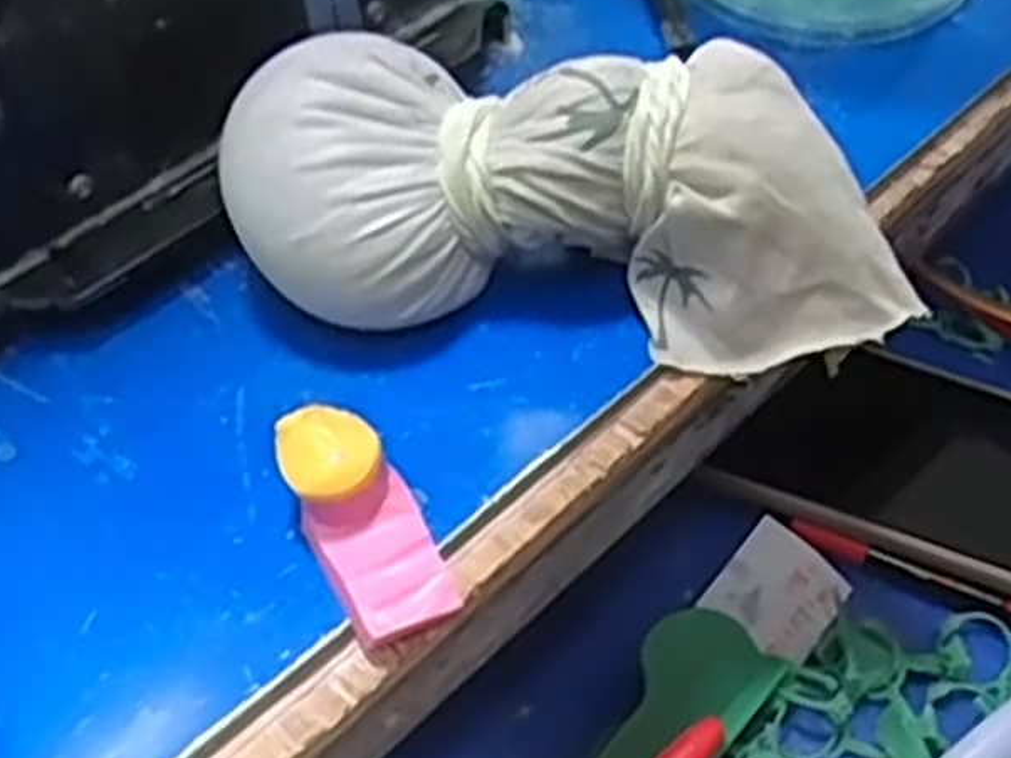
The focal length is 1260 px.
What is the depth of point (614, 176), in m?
0.244
